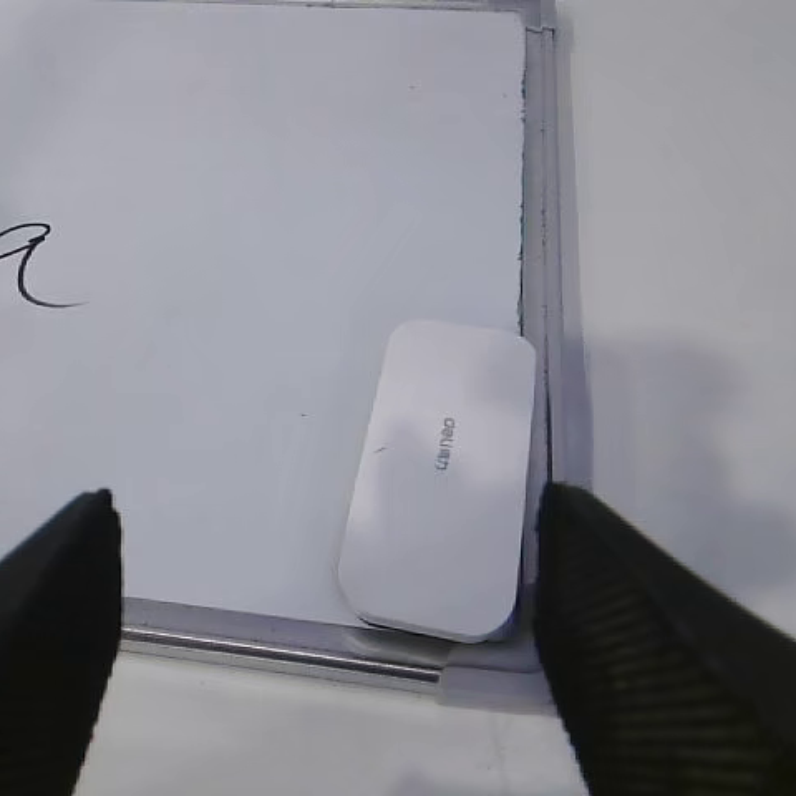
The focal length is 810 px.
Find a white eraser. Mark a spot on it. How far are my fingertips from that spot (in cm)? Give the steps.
Where the fingertips would meet: pixel (324, 538), depth ~ 12.1 cm
White eraser: pixel (430, 556), depth ~ 28.9 cm
Forward = object depth - fingertip depth = 28.9 - 12.1 = 16.8 cm
Right of the fingertips ~ 3.6 cm
Down from the fingertips ~ 4.1 cm
Total distance = sqrt(forward**2 + right**2 + down**2) = sqrt(16.8**2 + 3.6**2 + 4.1**2) = 17.7 cm
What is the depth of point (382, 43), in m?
0.518
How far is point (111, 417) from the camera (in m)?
0.364
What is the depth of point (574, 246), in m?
0.415
